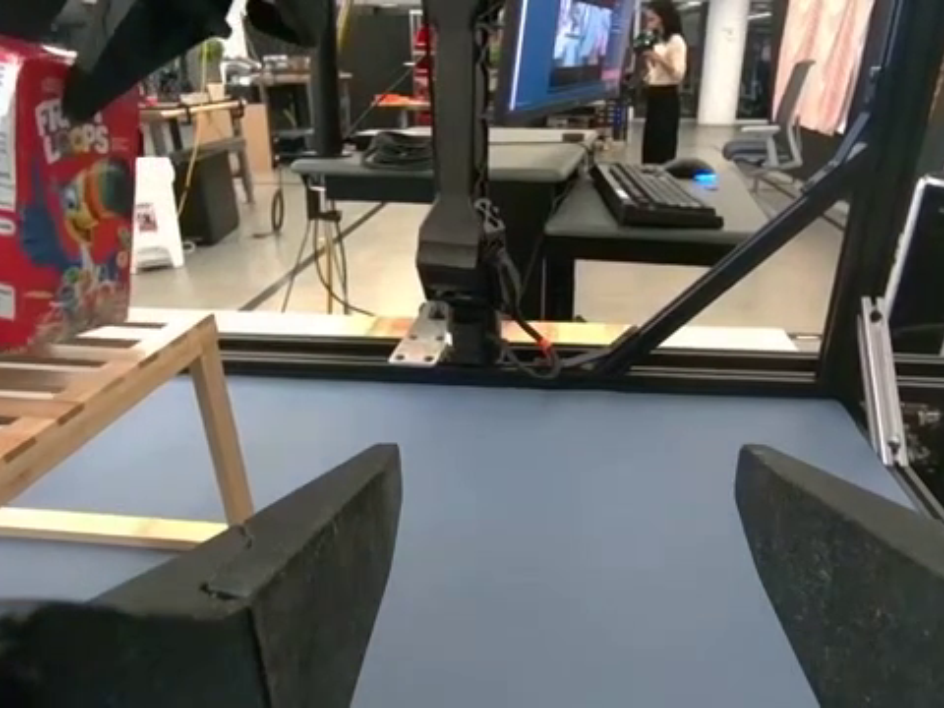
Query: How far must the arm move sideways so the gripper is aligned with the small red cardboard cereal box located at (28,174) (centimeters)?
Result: left by 20.5cm
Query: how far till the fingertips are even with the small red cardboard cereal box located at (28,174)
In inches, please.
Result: 6.5in
